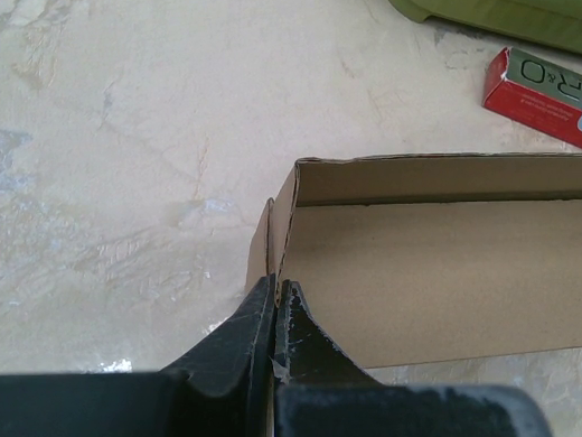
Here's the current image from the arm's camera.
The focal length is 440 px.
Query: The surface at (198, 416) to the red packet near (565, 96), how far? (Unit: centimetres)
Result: Straight line: 46.3 cm.
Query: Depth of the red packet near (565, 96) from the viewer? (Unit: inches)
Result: Estimated at 15.6 in.
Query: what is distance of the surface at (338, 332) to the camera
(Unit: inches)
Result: Its depth is about 5.7 in.
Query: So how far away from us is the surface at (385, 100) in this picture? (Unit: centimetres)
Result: 41.8 cm.
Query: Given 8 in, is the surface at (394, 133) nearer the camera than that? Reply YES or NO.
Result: NO
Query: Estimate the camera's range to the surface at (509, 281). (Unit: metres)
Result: About 0.159 m.
